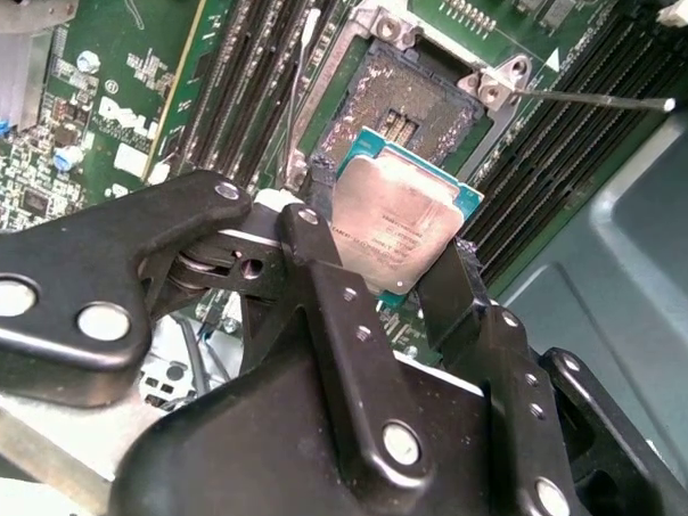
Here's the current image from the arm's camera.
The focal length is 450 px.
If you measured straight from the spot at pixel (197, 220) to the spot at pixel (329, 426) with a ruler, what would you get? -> 1.9 in.
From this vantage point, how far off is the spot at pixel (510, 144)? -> 7.4 in.
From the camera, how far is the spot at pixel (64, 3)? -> 5.7 in.
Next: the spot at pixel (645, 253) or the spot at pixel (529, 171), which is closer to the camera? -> The spot at pixel (645, 253).
